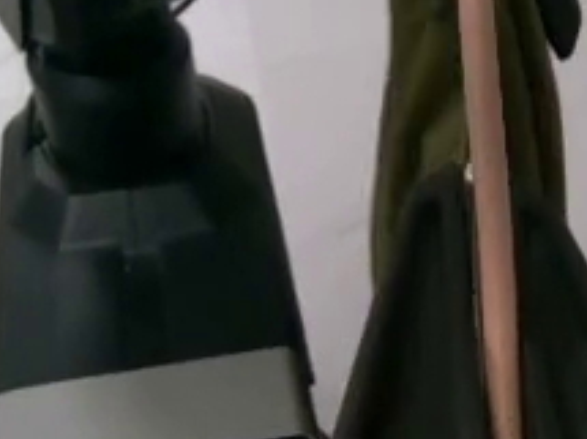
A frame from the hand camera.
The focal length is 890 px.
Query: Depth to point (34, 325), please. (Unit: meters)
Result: 0.469
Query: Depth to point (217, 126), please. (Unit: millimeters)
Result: 544
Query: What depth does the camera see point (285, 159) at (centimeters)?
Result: 152.9
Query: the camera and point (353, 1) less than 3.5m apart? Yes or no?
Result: Yes.
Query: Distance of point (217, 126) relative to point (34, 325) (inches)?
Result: 6.2
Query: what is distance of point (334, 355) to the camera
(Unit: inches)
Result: 49.4
